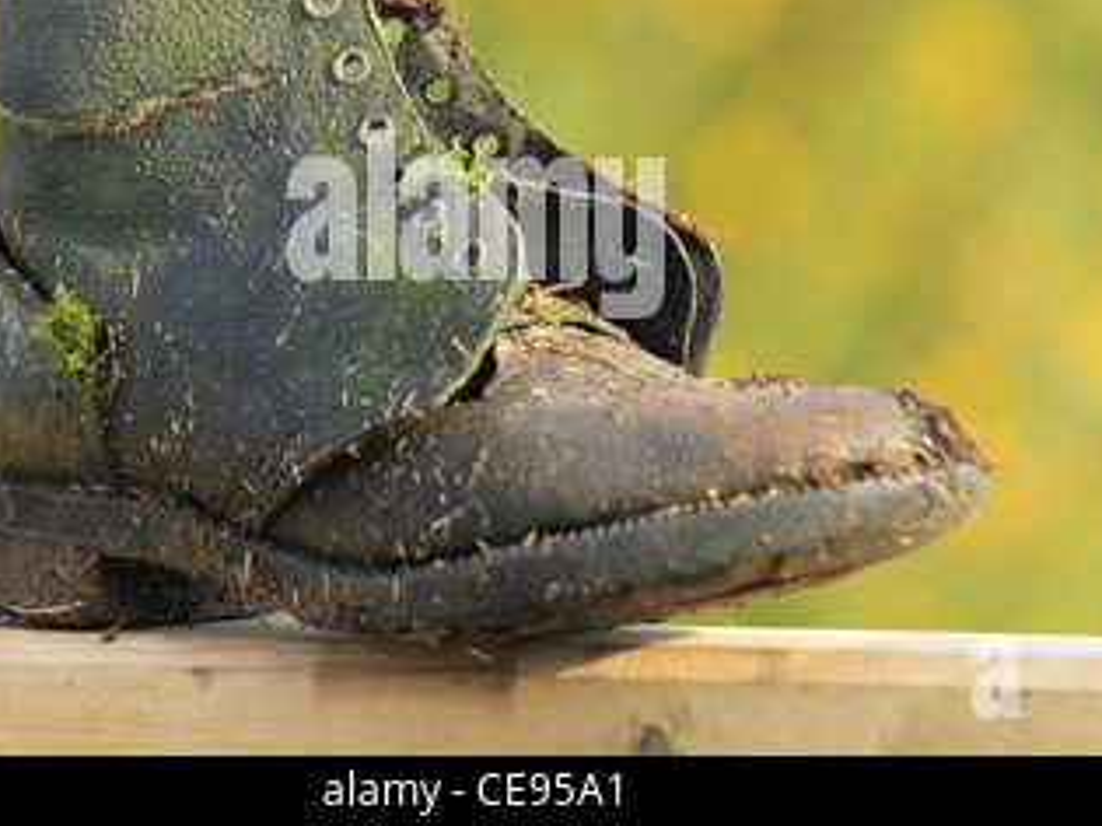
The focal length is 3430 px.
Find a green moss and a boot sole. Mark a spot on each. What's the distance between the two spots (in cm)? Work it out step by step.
Green moss: pixel (75, 341), depth ≈ 93.5 cm
Boot sole: pixel (414, 600), depth ≈ 87.6 cm
Offset in the image plane ≈ 11.4 cm
Depth offset = 93.5 - 87.6 = 5.9 cm
Straight-line distance = sqrt(offset in the image plane^2 + depth offset^2) = sqrt(11.4^2 + 5.9^2) = 12.8 cm
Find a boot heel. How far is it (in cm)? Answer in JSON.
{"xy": [57, 572], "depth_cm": 94.5}
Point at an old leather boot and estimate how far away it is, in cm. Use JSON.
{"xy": [372, 358], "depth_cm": 89.2}
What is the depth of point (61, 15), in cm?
94.9
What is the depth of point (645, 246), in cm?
99.5
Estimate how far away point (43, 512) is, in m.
0.948
